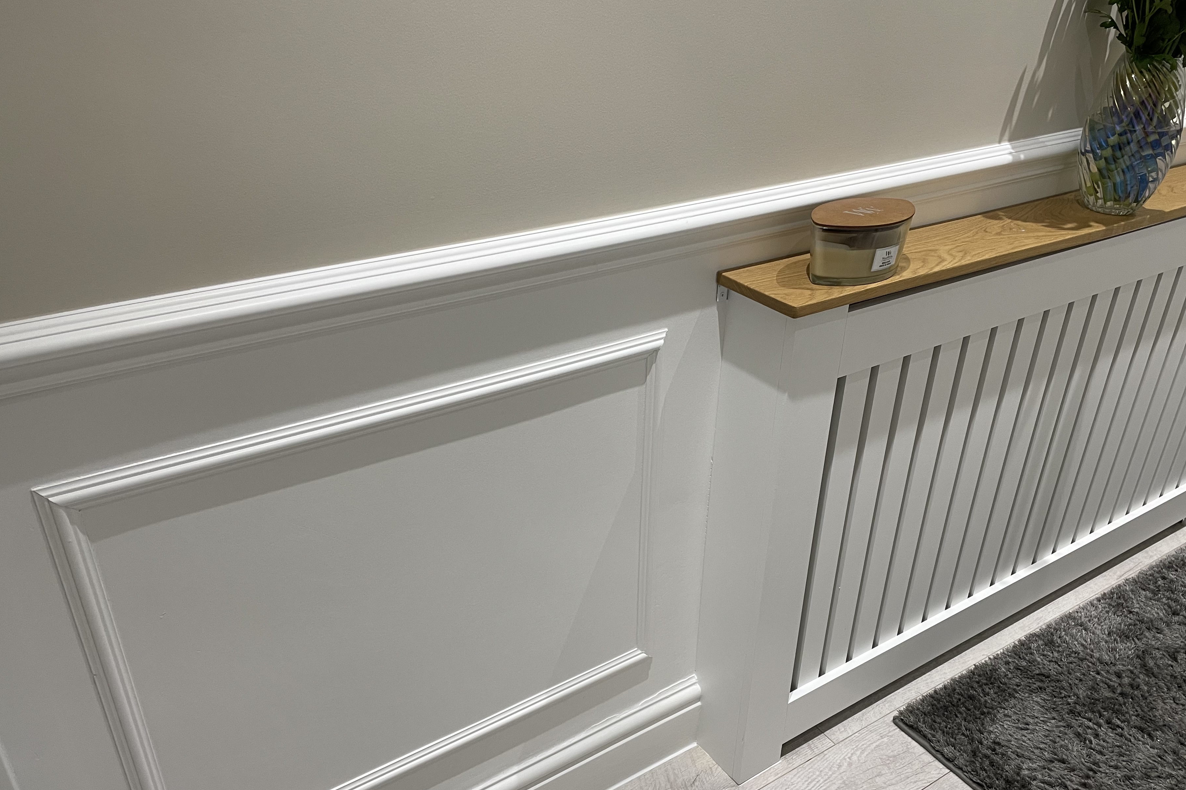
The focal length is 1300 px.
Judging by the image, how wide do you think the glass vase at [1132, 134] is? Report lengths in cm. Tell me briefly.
The glass vase at [1132, 134] measures 14.9 centimeters across.
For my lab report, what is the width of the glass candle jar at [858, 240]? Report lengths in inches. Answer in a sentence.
The glass candle jar at [858, 240] is approximately 6.7 inches in width.
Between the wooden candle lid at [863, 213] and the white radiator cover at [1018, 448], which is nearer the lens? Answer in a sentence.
Weighing the white radiator cover at [1018, 448] against the wooden candle lid at [863, 213] for camera distance, the nearer is the wooden candle lid.
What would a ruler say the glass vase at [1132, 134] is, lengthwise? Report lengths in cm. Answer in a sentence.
At its longest, the glass vase at [1132, 134] measures roughly 26.3 centimeters.
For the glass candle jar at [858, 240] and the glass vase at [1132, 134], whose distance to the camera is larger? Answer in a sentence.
Of the glass candle jar at [858, 240] and the glass vase at [1132, 134], the one sitting further away is the glass vase.
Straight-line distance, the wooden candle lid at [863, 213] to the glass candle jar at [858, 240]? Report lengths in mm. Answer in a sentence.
Measured point to point, the wooden candle lid at [863, 213] and the glass candle jar at [858, 240] are 60 millimeters apart.
